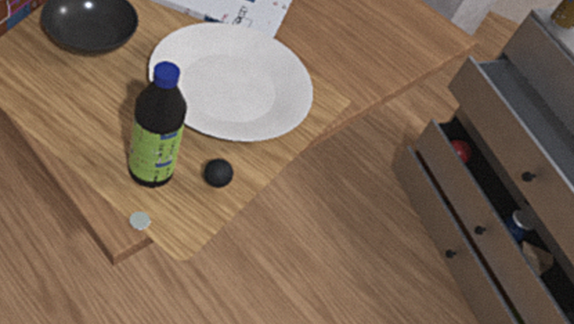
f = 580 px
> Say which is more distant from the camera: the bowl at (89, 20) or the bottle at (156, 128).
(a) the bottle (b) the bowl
(b)
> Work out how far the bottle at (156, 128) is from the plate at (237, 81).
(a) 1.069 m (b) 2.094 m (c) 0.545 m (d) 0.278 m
(d)
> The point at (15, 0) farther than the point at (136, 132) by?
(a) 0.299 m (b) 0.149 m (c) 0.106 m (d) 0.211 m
(b)
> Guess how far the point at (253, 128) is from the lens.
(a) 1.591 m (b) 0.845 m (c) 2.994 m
(b)
